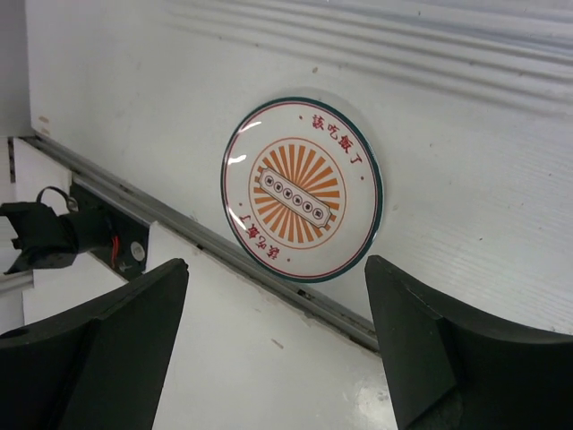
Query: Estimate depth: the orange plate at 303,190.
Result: 340 mm
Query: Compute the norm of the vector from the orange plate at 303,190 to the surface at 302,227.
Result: 37 mm
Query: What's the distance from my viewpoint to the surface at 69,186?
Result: 588 mm
